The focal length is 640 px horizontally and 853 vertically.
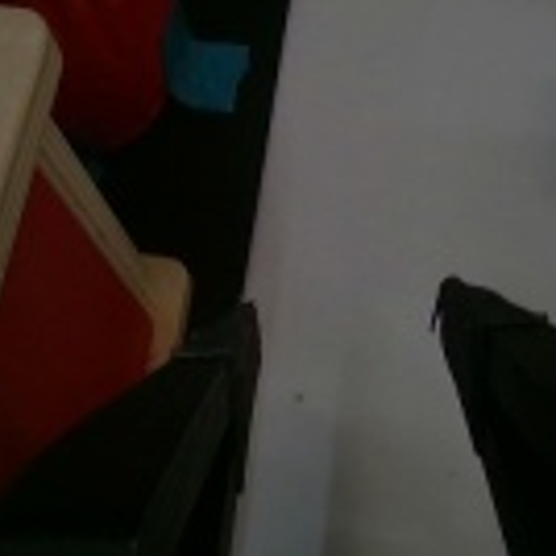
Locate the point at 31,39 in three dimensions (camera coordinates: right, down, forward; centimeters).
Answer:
(-4.7, -3.4, 12.5)

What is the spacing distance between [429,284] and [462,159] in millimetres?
36

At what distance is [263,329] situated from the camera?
20.6 cm

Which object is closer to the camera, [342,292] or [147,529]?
[147,529]

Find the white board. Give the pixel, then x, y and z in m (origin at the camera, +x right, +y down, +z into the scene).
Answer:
(429,56), at (0.055, -0.060, 0.224)

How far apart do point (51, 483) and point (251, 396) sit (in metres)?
0.063

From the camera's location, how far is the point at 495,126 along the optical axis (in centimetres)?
21.1

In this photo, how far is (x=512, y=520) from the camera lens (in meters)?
0.111

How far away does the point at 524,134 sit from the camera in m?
0.209

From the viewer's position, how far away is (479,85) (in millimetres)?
218

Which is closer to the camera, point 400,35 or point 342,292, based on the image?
point 342,292

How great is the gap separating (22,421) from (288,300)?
0.294 feet

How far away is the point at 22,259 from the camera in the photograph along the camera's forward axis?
0.134m

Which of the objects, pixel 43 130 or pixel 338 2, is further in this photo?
pixel 338 2

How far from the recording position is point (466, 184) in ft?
0.681

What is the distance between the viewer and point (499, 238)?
200 mm

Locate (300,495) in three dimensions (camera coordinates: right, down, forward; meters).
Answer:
(0.007, 0.047, 0.189)

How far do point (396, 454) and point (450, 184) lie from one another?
69mm
